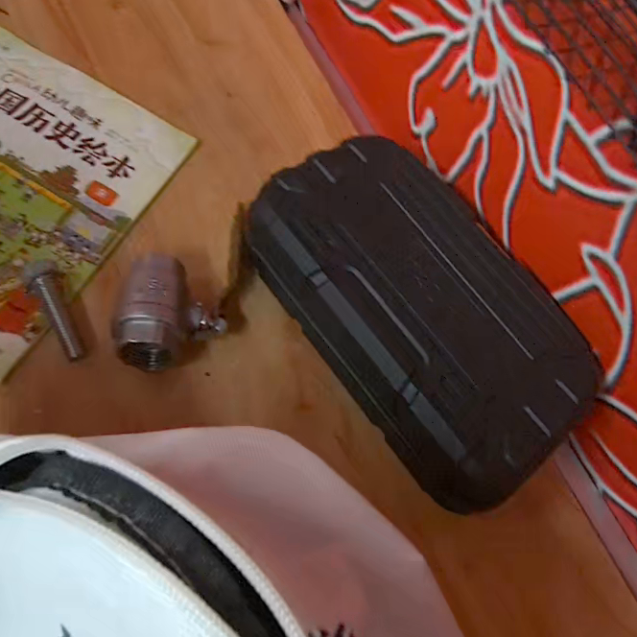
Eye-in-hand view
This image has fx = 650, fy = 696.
For a robot that picked up the illustrated picture book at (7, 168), which way would it carry it to reach the black case at (454, 347), left or right in the frame? Right.
is the black case at (454, 347) narrow enough for a gripper opening of 200 millimetres? Yes.
The black case at (454, 347) stays where it is. Does the illustrated picture book need to move up or down in the image to get there? Down.
